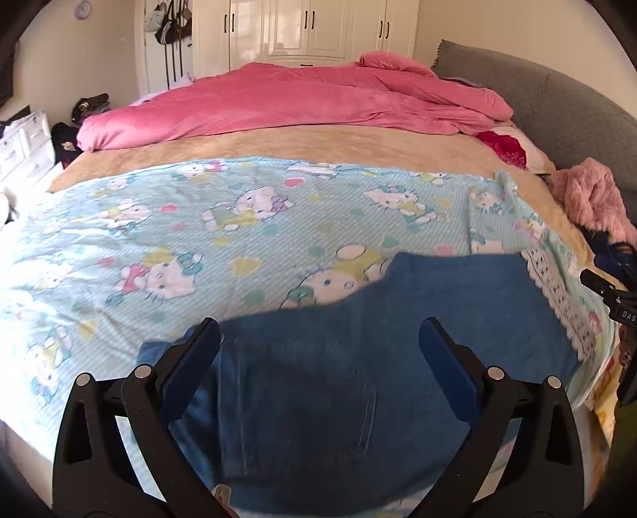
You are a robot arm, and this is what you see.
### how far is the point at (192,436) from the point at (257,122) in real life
70.4 cm

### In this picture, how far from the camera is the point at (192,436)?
11.4 cm

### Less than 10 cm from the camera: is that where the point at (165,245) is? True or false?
false

